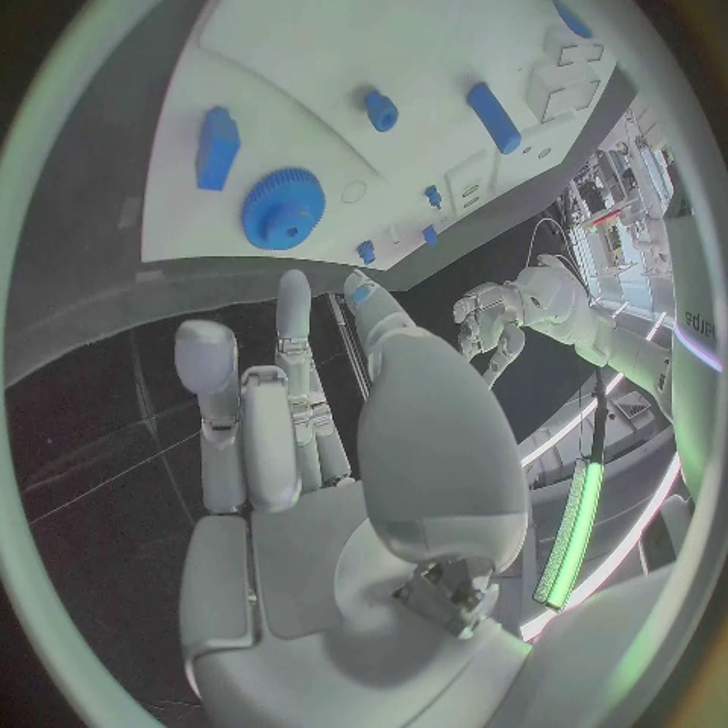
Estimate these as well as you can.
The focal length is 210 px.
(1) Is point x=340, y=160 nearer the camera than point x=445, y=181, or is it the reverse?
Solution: Point x=340, y=160.
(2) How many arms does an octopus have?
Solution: An octopus has eight arms.
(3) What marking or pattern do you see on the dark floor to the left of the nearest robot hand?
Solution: Thin straight lines
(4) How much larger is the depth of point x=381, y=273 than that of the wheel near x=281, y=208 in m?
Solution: 0.317 m.
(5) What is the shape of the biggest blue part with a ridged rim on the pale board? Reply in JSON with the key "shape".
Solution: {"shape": "round"}
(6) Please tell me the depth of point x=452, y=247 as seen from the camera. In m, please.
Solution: 0.472 m.
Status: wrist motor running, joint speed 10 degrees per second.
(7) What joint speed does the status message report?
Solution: The reported joint speed is 10 degrees per second.
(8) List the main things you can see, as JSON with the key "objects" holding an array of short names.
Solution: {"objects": ["robot hand", "second robot hand and arm", "pale board", "blue parts", "green light strip", "dark floor"]}
